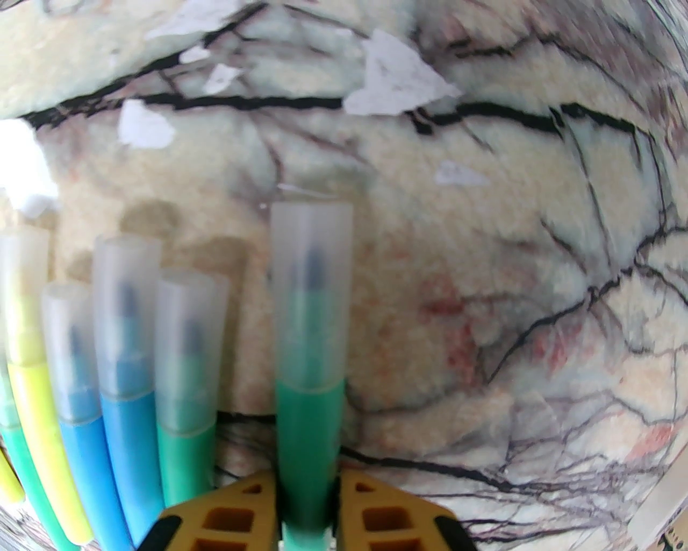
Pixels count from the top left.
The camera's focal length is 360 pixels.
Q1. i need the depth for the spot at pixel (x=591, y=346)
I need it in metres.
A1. 0.08 m.

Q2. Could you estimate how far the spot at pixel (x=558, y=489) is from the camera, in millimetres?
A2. 101 mm.

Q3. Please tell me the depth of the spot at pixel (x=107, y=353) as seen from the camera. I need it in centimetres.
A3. 7 cm.

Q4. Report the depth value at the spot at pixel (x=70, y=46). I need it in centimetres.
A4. 6 cm.

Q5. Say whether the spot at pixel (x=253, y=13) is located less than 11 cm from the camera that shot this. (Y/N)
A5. Y.

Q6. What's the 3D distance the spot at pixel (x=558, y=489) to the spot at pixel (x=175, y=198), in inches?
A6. 7 in.

